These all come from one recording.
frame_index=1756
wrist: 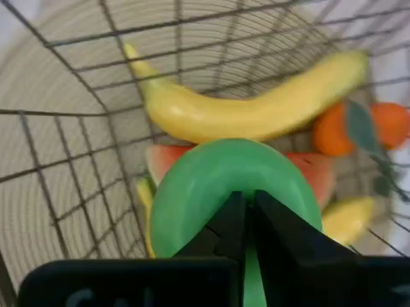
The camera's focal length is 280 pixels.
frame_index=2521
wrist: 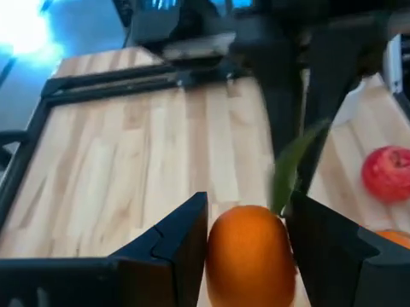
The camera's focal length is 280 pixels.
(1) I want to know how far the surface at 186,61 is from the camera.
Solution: approx. 18.6 centimetres
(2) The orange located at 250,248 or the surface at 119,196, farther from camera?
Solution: the surface at 119,196
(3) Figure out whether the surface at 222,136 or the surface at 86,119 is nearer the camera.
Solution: the surface at 222,136
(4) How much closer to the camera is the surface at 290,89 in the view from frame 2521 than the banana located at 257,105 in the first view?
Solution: 6.6 centimetres
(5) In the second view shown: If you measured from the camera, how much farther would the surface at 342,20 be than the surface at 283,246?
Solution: approx. 2.8 centimetres
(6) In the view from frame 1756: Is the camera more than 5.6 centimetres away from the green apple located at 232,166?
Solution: yes
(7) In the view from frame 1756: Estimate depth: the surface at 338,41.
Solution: approx. 23.9 centimetres
